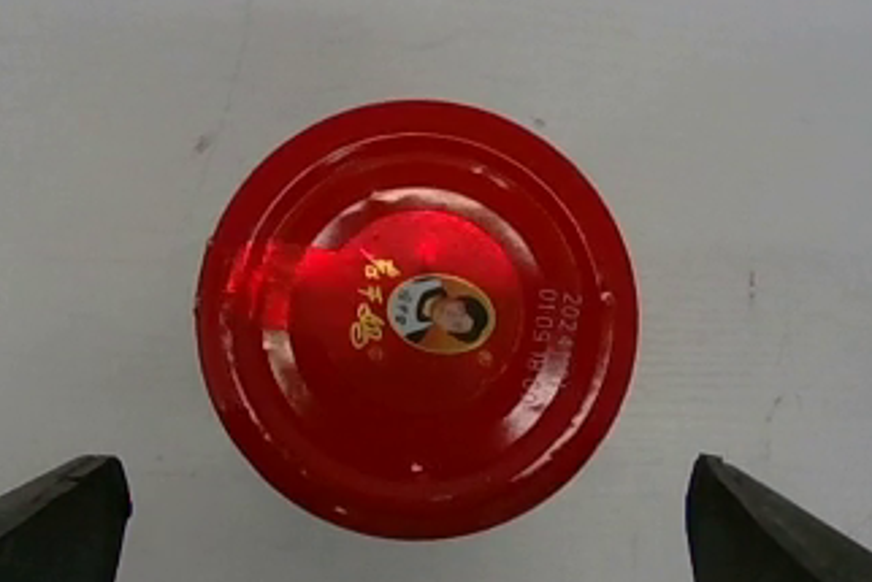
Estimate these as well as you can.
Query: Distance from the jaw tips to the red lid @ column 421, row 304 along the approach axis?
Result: Close to 0.024 m.
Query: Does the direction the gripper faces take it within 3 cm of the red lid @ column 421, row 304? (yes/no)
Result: Yes
